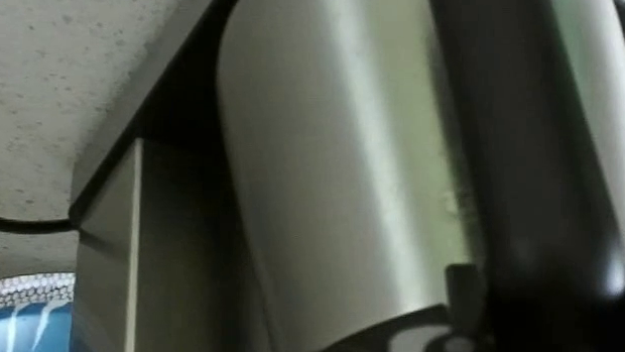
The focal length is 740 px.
Operator: Which is further into the scene, the black handle seen at (512, 102) or the spot at pixel (37, 308)?
Robot: spot at pixel (37, 308)
Operator: How far is the spot at pixel (406, 294) away from the black handle seen at (512, 102) in cm? Just the number.
Robot: 5.1
Operator: Of the spot at pixel (621, 256) and the spot at pixel (350, 244), which one is farther from the camera?
Robot: spot at pixel (350, 244)
Operator: Checking: how far is the spot at pixel (212, 182) from my camera right now in cm? Just the number.
Robot: 35.3
Operator: Distance from camera: which is greater, the spot at pixel (406, 294) or the spot at pixel (26, 165)?
Robot: spot at pixel (26, 165)
